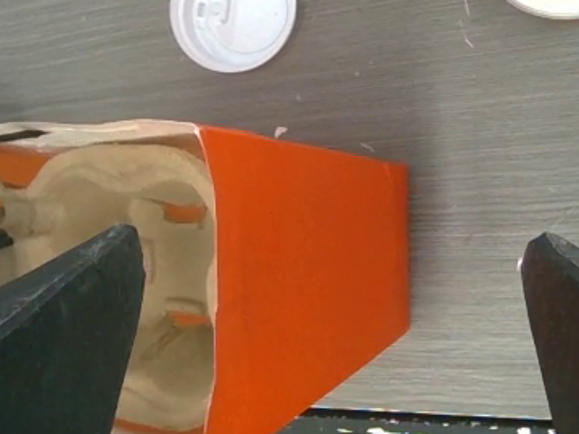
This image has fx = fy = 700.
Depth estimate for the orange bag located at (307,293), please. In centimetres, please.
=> 30.6 cm.
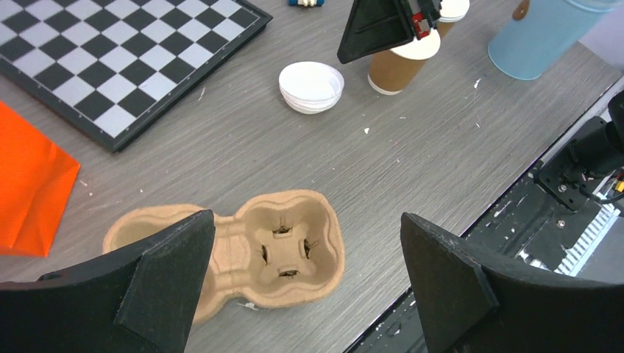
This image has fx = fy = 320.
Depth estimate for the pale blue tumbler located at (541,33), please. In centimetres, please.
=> 48.4 cm.
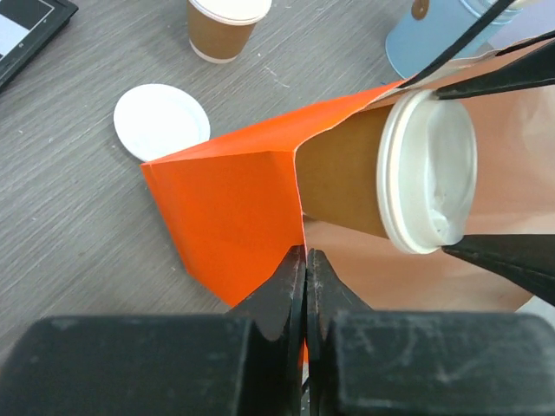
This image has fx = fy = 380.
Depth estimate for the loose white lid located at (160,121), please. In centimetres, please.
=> 40.0 cm.
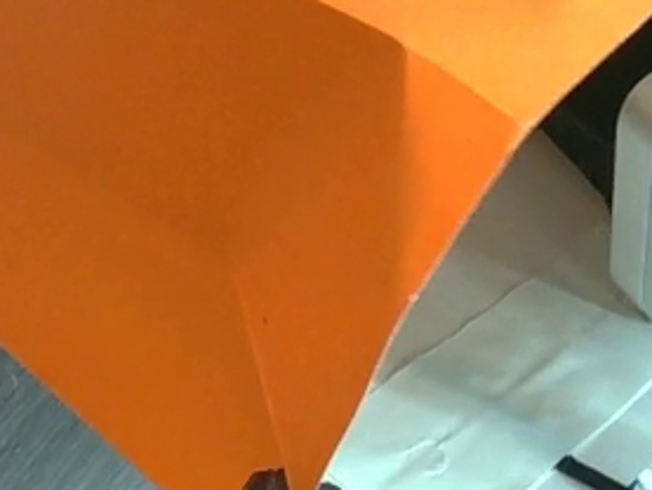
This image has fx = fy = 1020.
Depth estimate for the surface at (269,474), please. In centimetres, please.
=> 13.7 cm.
